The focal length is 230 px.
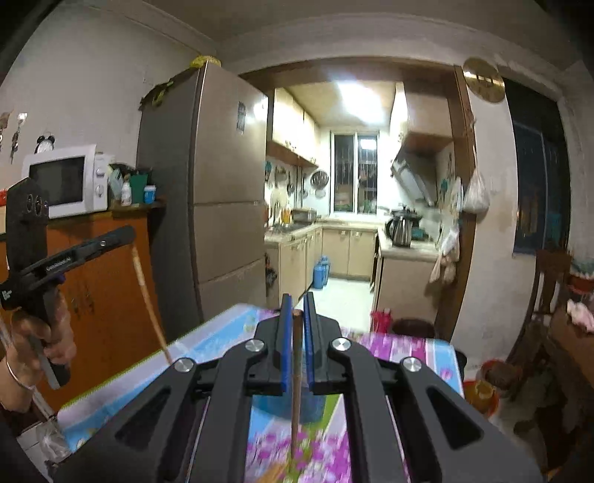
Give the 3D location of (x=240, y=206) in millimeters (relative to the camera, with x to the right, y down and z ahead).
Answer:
(-304, -207, 1164)

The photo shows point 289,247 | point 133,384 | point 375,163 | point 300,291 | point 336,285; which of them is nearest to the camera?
point 133,384

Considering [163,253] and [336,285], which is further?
[336,285]

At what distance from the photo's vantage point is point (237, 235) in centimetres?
116.5

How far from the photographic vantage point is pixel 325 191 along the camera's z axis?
3506mm

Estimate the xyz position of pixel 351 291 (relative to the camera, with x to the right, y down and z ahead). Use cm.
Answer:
(67.2, 58.8, 282.2)

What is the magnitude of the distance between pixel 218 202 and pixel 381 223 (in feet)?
8.641

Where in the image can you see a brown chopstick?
(295, 389)

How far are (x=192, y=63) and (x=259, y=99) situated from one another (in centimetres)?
48.6

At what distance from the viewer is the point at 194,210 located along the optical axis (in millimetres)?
877

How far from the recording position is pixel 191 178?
85.4 centimetres

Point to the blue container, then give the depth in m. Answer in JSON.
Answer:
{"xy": [282, 405], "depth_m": 0.341}

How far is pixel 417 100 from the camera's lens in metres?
1.266

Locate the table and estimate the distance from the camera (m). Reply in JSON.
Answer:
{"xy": [208, 334], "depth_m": 0.629}

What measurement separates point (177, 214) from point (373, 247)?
8.468 feet

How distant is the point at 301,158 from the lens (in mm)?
2763

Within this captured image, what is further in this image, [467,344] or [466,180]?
[467,344]

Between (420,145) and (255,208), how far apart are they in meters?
1.505

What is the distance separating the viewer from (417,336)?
1.471m

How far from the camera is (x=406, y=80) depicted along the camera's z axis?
1.225 metres
